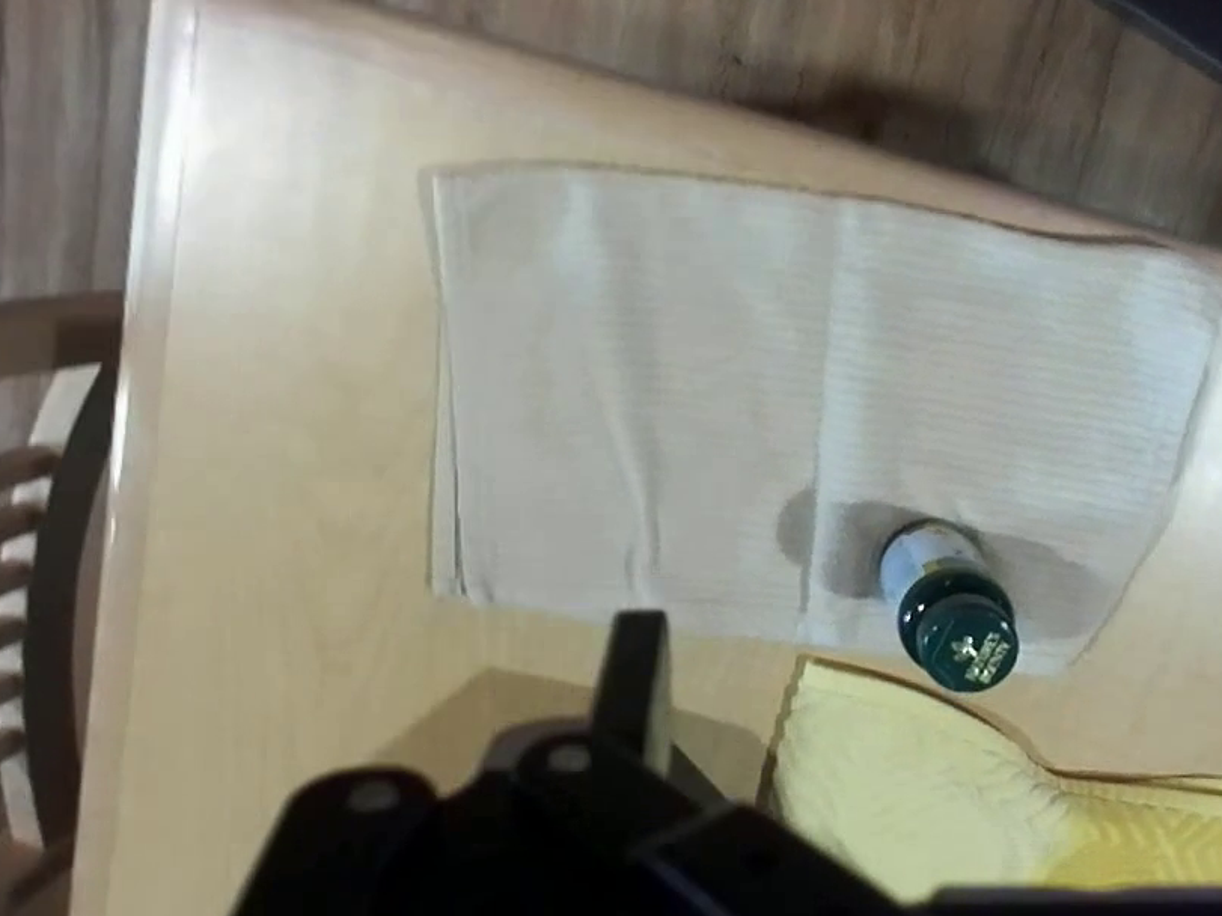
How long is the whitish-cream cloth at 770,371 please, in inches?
14
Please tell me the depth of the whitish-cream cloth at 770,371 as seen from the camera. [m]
0.52
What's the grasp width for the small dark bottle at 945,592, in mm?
47
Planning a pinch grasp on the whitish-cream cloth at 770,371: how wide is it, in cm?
21
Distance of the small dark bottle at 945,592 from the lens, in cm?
46
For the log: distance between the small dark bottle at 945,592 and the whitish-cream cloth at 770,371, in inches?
5
